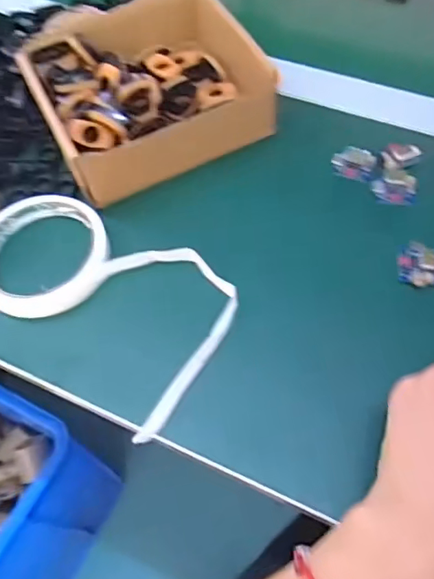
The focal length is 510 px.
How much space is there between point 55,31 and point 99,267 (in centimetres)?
20.2

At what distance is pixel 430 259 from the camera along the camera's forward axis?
338mm

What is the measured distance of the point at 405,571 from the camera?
0.229m

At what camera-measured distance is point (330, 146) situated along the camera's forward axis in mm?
417

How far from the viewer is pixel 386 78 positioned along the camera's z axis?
1089mm

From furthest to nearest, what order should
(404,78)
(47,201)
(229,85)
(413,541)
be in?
(404,78) → (229,85) → (47,201) → (413,541)

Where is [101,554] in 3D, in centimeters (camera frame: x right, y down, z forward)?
(-19.9, 45.8, 92.6)

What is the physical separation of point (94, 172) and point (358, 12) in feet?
3.191

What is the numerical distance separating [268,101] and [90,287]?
0.637 feet

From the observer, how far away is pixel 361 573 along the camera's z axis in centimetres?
23.5

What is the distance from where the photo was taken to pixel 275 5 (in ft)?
4.092

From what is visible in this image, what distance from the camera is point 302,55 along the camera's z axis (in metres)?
1.272

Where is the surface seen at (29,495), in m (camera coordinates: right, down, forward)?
(-0.232, 0.255, 0.667)

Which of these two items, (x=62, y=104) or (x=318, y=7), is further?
(x=318, y=7)

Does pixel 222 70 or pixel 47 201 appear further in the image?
pixel 222 70

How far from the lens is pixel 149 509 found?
939mm

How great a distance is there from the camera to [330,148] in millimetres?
417

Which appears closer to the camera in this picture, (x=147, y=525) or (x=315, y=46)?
(x=147, y=525)

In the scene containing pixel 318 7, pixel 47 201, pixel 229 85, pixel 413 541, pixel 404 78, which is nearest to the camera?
pixel 413 541

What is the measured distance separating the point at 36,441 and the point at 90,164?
63.0 cm

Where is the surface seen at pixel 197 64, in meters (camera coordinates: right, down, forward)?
(-0.017, -0.202, 0.450)

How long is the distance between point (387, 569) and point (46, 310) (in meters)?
0.257

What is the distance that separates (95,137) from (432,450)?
32.2 centimetres
